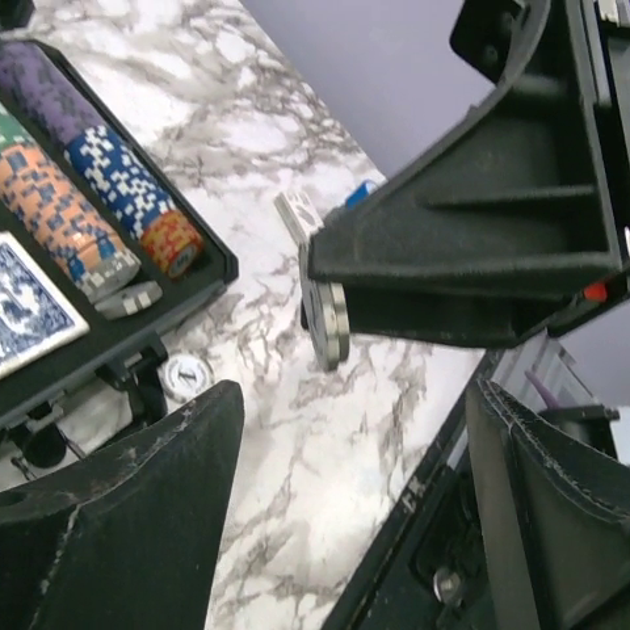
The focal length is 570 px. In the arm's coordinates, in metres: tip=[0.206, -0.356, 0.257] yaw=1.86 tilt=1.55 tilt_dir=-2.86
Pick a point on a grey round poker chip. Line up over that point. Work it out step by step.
Grey round poker chip: at (137, 295)
Going straight down, the gripper lands at: (85, 585)
Error right in the image ≈ -0.033 m (measured in the arm's xy plane; from this camera angle, the point appears right of the landing spot)
Error up in the image ≈ 0.136 m
Image right, in the arm's axes = (cos(yaw), sin(yaw)) = (cos(1.86), sin(1.86)) = (-0.285, 0.958)
Image up, in the arm's axes = (-sin(yaw), cos(yaw)) = (-0.958, -0.285)
Move = error right × image right + error up × image up = -0.033 × (-0.285, 0.958) + 0.136 × (-0.958, -0.285) = (-0.121, -0.070) m
Goal = tip + move = (0.206, -0.356) + (-0.121, -0.070) = (0.085, -0.426) m
Length of the move = √((-0.121)² + (-0.070)²) = 0.140 m
Lined up to begin with (within 0.02 m)? 0.140 ≥ 0.02, so no
